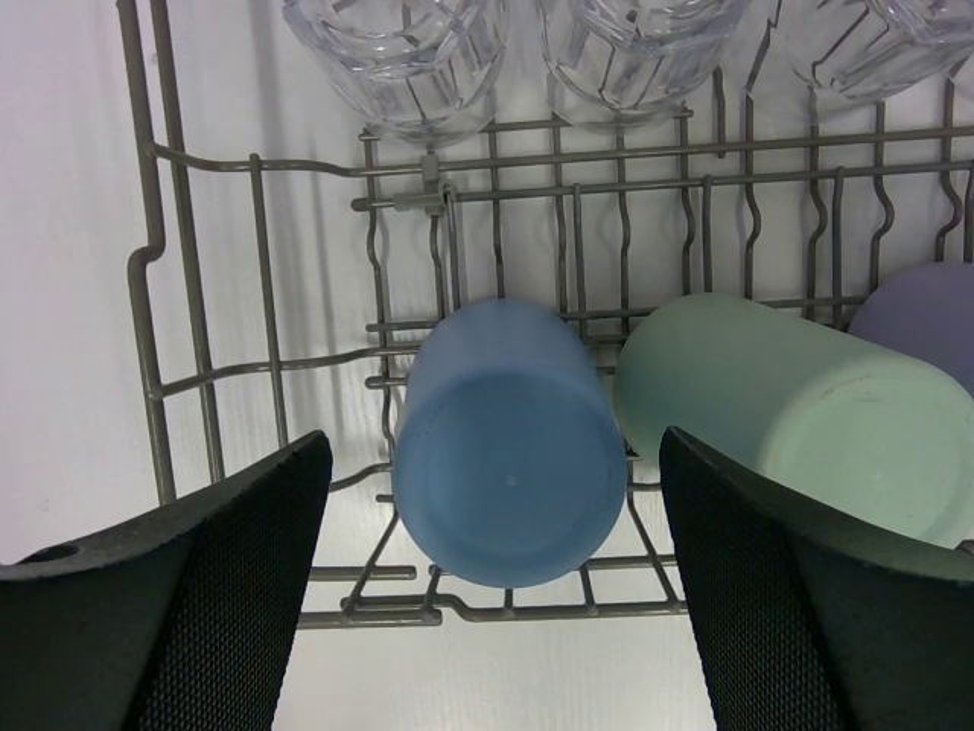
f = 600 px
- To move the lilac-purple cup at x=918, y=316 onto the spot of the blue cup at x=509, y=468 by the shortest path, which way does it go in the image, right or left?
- left
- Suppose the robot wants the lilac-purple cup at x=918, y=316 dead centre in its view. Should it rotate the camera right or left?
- right
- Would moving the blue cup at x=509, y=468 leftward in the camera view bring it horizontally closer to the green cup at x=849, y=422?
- no
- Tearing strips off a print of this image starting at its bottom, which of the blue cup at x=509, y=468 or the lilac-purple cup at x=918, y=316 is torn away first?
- the blue cup
